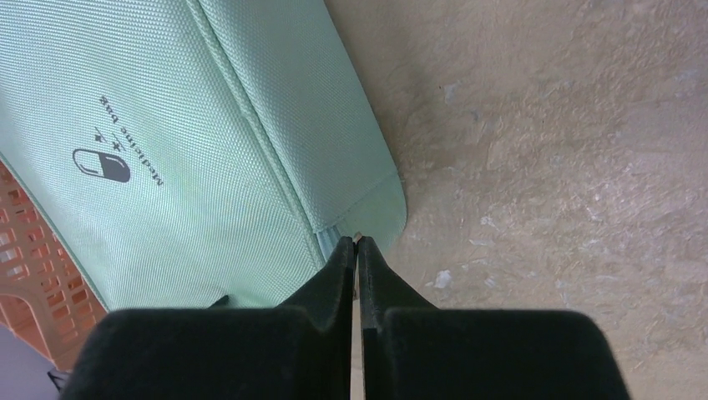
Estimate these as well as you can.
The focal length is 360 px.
### Guess how far the spot at pixel (138, 223) is from the lens. (Unit: mm)
Roughly 220 millimetres.

### So how far away from us is the spot at pixel (360, 33) in this picture, in mm?
Depth: 200 millimetres.

### Need to know if the spot at pixel (31, 178) is further from the camera than the spot at pixel (473, 194). Write 1 for yes and 0 for no.
1

### Could you tell me how far apart the spot at pixel (146, 68) and the spot at pixel (138, 223) really are, in mm?
That's roughly 103 millimetres.

### Could you estimate how far the spot at pixel (517, 123) is from the camera, in mm?
Depth: 182 millimetres.

### What distance separates the spot at pixel (670, 362) from the camera, in mm?
About 194 millimetres.

### From the spot at pixel (670, 362), how far is the spot at pixel (473, 194), in mm?
Roughly 138 millimetres in a straight line.

